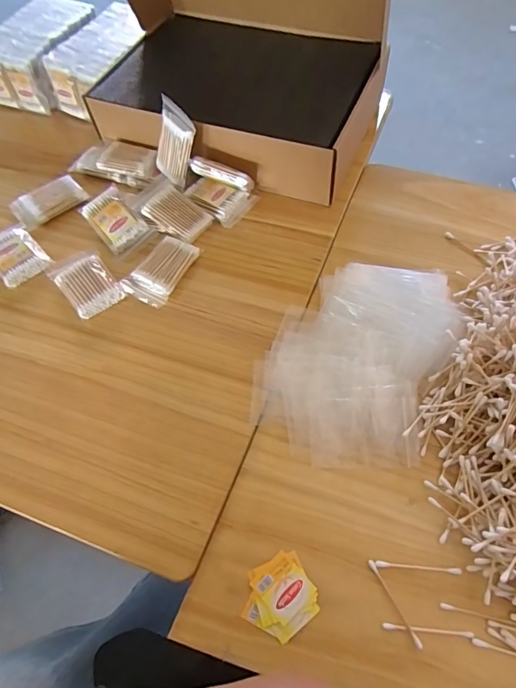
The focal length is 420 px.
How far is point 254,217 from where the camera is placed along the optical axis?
557 millimetres

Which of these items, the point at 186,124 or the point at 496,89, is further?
the point at 496,89

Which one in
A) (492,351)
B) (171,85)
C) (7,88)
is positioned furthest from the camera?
(7,88)

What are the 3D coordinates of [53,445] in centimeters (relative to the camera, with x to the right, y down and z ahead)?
(-19.8, 10.0, 41.6)

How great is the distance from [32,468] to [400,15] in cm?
200.2

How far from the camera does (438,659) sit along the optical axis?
31.0cm

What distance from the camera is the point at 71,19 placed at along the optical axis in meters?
0.713

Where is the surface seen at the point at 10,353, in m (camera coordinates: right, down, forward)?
(-0.272, 0.012, 0.477)

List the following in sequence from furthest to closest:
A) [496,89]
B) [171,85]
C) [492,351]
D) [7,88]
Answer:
1. [496,89]
2. [7,88]
3. [171,85]
4. [492,351]

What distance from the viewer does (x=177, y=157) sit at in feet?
1.806

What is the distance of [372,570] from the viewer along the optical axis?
0.343m

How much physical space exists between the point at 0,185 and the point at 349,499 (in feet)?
2.196

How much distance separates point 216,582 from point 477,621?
217 millimetres

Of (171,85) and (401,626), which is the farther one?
(171,85)

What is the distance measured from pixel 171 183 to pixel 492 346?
43.8cm

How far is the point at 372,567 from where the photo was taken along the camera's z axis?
0.344m

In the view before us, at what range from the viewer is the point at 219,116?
55.5 centimetres

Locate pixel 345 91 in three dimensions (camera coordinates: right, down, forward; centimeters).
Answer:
(11.5, -32.9, 55.8)

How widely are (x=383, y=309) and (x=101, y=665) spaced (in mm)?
405

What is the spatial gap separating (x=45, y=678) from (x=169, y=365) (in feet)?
0.947

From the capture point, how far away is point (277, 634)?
325 millimetres

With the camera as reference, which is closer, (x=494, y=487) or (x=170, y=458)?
(x=494, y=487)

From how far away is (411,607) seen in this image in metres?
0.327
